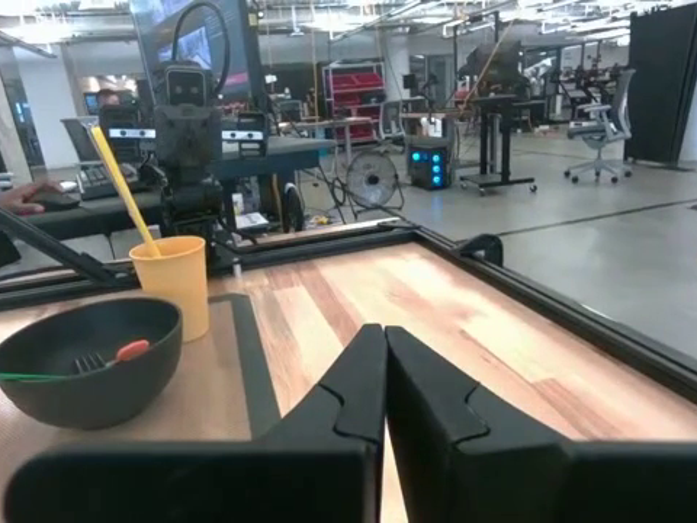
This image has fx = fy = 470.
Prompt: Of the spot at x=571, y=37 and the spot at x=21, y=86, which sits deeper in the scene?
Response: The spot at x=571, y=37.

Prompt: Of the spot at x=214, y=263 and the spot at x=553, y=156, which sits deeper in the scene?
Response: The spot at x=553, y=156.

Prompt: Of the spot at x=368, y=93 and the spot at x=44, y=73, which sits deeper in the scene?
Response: The spot at x=368, y=93.

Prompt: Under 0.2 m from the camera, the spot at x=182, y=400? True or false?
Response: False.

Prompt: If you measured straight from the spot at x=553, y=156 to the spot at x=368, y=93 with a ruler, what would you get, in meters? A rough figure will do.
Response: Approximately 2.6 m.

